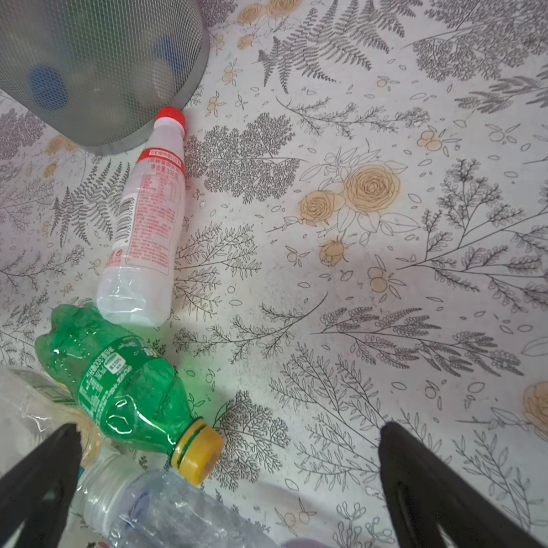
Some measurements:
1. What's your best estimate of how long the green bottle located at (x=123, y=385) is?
Roughly 16.1 cm
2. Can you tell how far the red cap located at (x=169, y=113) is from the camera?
Roughly 30.6 cm
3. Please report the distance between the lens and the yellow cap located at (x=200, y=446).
Roughly 18.6 cm
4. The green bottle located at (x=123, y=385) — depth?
Roughly 19.7 cm
